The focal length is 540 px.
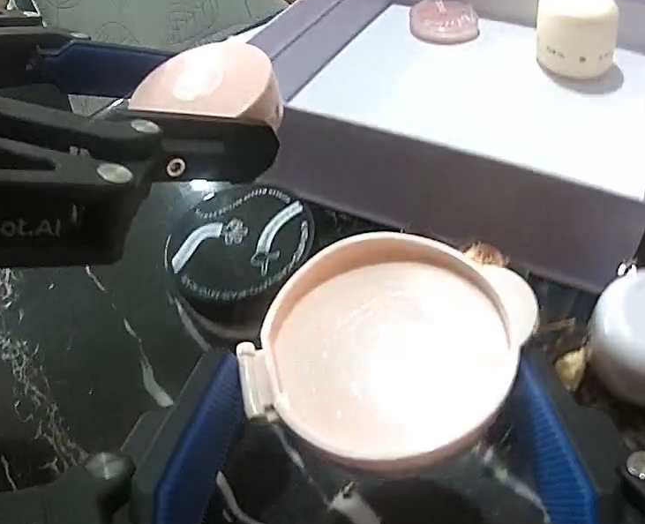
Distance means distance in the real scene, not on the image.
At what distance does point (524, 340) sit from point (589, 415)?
0.03 meters

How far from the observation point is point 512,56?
1.087 feet

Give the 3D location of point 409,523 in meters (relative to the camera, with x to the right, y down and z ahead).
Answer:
(0.029, 0.095, 0.178)

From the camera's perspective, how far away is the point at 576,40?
28.1 centimetres

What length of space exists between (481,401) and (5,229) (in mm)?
100

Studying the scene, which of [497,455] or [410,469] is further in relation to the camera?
[497,455]

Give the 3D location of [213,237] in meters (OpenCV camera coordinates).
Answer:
(-0.048, -0.010, 0.234)

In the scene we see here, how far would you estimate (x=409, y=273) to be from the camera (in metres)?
0.13

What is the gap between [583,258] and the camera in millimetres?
209

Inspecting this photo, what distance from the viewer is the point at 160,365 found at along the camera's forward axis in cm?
23.6

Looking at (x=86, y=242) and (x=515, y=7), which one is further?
(x=515, y=7)

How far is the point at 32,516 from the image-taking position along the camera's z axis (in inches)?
2.78

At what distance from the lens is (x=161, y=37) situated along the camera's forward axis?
0.86 meters

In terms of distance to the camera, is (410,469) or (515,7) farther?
(515,7)

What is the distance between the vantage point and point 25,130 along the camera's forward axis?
10.3cm

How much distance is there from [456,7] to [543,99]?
116mm

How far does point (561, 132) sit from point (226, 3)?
81.5cm

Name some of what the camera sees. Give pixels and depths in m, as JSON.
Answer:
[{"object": "pink hinged compact", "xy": [393, 340], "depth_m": 0.122}]
